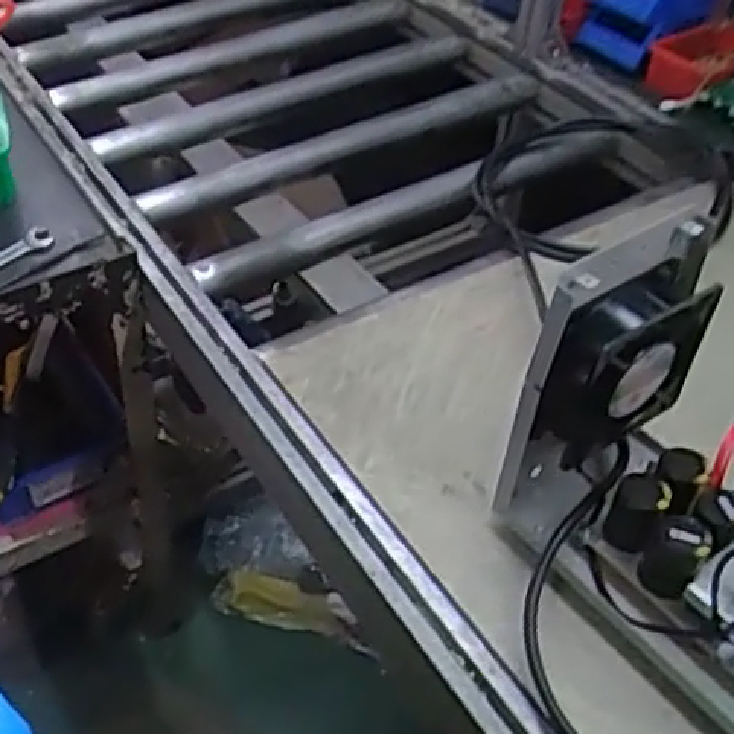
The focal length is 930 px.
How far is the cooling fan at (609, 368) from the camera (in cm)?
65.4
